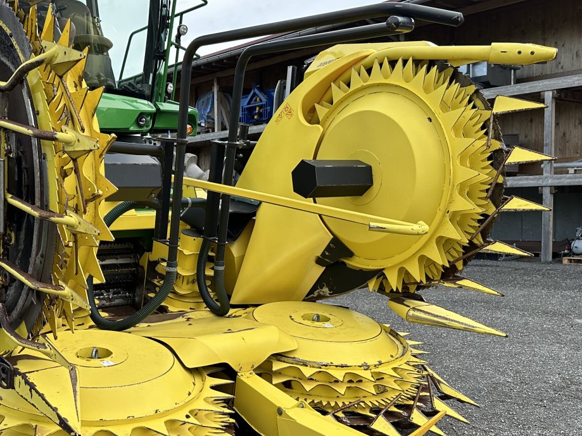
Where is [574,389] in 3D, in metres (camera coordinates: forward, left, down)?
(3.71, -1.52, 0.93)

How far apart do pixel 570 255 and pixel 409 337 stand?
6.03 metres

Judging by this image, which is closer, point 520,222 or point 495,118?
point 495,118

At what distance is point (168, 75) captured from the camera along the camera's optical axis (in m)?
3.60

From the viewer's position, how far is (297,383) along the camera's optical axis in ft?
8.20

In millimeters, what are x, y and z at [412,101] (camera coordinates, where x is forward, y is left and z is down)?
(2658, -458, -443)

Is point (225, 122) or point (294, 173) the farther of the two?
point (225, 122)

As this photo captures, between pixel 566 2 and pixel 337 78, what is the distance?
978cm

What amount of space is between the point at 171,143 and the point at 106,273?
95 cm

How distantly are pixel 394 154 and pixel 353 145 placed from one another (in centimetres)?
20

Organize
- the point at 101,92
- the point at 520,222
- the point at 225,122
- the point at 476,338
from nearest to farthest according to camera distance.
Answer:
the point at 101,92, the point at 476,338, the point at 520,222, the point at 225,122

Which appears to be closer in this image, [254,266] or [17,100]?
[17,100]

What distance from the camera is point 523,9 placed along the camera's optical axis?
11.8 m

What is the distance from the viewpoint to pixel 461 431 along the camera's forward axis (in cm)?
296

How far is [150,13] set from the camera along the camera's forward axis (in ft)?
11.5

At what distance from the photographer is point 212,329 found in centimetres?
251

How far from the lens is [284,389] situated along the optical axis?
8.22ft

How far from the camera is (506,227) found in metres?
11.8

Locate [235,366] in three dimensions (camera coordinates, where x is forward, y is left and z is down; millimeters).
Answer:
(2360, 200, 541)

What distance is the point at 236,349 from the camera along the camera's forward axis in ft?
7.77

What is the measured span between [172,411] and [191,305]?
1106mm

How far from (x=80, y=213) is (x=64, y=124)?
22 centimetres

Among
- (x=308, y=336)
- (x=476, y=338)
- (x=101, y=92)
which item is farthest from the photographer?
(x=476, y=338)
